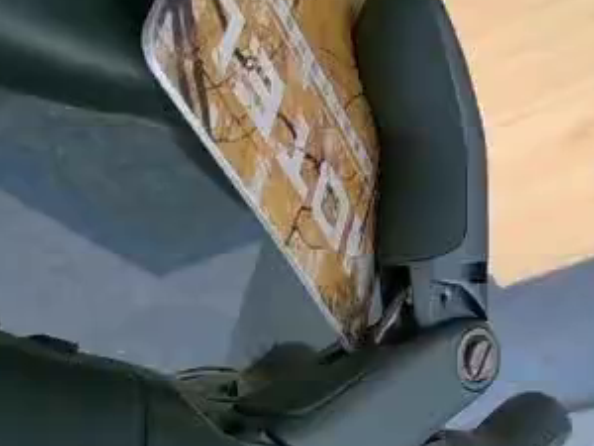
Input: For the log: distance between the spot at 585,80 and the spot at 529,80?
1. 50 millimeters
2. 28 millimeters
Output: 2.
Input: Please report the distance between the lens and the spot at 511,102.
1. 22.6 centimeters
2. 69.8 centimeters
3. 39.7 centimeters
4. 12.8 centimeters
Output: 3.
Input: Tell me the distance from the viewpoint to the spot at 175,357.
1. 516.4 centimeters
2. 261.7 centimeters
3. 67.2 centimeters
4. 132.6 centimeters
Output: 2.
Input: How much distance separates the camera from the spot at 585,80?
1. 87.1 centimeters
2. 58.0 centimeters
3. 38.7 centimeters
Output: 3.
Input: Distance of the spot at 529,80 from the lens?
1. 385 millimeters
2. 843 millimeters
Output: 1.
